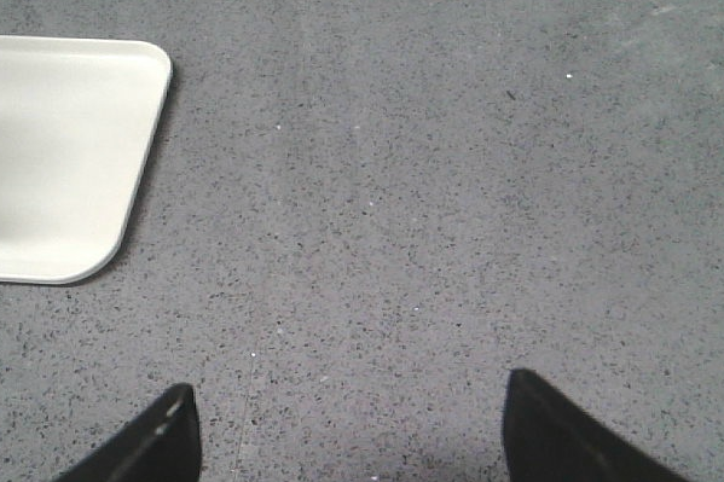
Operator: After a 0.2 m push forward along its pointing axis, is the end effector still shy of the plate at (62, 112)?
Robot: yep
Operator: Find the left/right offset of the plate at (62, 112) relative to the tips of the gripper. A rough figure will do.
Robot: 0.22 m to the left
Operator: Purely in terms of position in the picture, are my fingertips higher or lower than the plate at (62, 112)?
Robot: lower
